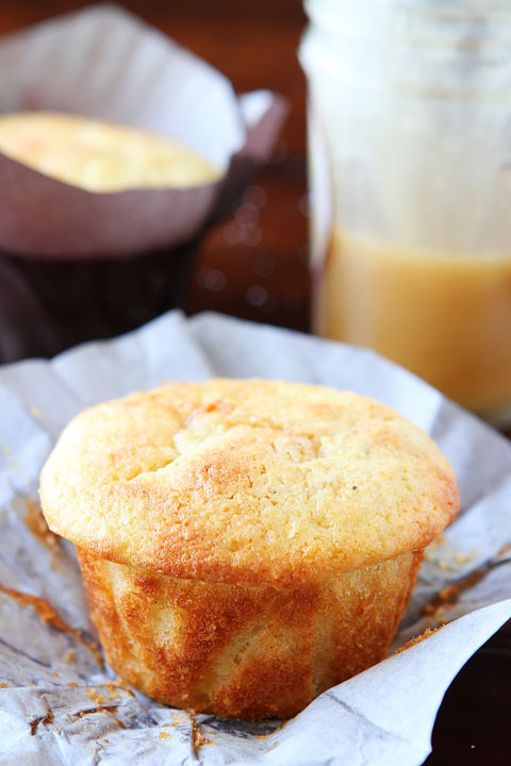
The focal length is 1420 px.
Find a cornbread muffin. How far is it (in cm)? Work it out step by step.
Pixel: (245, 535)
Endpoints: (56, 532), (449, 522)
Apparent size = sqrt((449 - 56)**2 + (532 - 522)**2) = 393 px
True size ~ 7.5 cm
Distance from the camera = focal length * true size / apparent size = 1420 * 7.5 / 393 = 27.1 cm
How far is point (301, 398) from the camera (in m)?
0.302
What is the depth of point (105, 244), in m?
0.374
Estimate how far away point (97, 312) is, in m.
0.387
